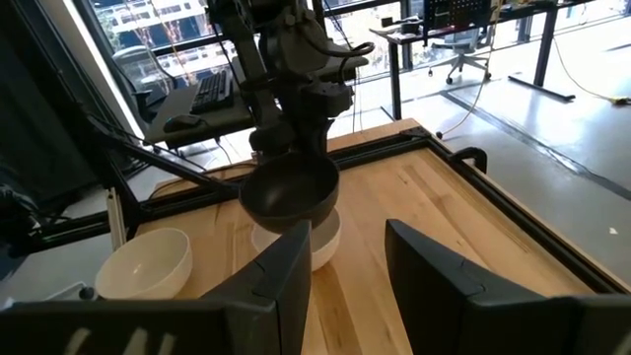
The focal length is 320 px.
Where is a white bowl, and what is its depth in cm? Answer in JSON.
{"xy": [145, 270], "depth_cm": 57.6}
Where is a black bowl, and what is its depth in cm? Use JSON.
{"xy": [288, 191], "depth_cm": 50.9}
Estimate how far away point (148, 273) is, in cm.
57.6
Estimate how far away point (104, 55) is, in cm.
287.8
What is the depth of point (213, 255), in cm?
62.1
